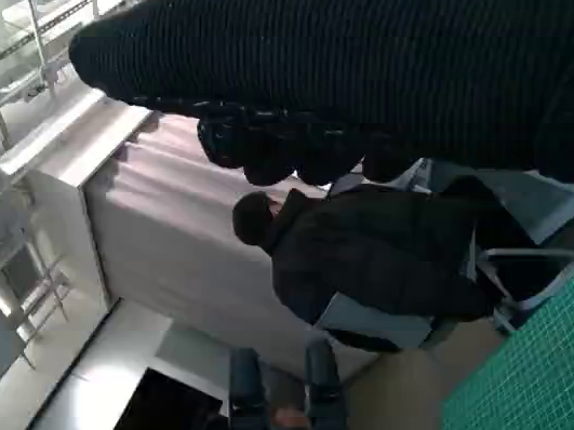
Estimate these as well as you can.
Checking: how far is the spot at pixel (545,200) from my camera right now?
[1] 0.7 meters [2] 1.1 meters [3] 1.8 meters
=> [3]
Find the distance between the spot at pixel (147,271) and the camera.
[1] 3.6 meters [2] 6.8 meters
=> [1]
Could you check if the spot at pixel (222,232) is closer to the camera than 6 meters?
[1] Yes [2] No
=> [1]
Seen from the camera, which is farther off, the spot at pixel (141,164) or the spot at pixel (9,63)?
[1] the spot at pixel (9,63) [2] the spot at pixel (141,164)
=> [2]
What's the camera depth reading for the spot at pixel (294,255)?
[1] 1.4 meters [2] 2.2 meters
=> [1]
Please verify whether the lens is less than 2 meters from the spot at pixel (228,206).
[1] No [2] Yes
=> [1]
